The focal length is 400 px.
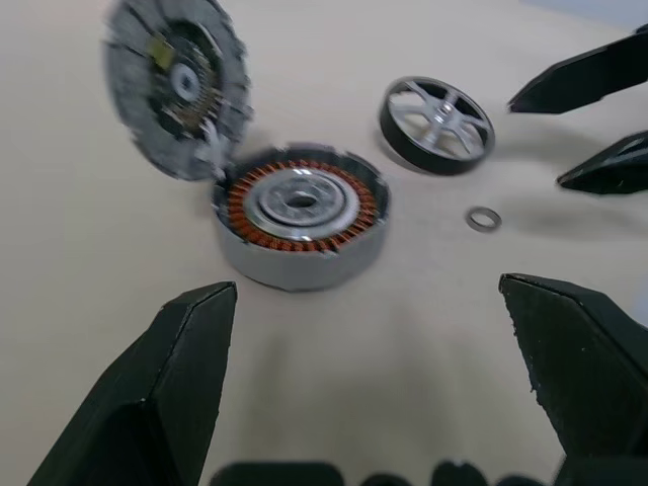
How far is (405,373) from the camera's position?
141 millimetres

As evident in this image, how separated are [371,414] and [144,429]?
0.086 meters

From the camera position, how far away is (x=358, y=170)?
18.5cm

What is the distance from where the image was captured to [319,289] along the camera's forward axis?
16.4cm

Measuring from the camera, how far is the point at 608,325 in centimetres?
6.9

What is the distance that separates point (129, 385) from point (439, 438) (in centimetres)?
9.8

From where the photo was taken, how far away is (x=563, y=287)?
8.3 centimetres

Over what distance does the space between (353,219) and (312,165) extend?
1.57 inches

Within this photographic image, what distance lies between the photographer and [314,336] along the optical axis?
15.0 centimetres

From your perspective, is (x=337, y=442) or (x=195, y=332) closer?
(x=195, y=332)

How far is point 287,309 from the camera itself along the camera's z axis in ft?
0.515

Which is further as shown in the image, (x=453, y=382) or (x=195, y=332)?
(x=453, y=382)

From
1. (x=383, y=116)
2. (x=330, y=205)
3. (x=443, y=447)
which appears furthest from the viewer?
(x=383, y=116)

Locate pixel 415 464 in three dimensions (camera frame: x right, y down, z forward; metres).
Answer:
(0.027, 0.065, 0.118)

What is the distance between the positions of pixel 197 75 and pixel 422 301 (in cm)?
12.7

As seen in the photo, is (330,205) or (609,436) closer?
(609,436)

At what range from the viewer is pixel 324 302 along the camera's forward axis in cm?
16.1

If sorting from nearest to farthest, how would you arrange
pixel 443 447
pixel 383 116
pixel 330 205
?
pixel 443 447 < pixel 330 205 < pixel 383 116

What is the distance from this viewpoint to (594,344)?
69 mm

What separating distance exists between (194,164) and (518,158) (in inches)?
7.50

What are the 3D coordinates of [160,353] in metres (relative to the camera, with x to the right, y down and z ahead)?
(-0.028, 0.018, 0.067)

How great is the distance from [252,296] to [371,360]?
5.2 centimetres

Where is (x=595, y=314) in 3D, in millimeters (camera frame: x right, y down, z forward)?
(49, 12, 72)
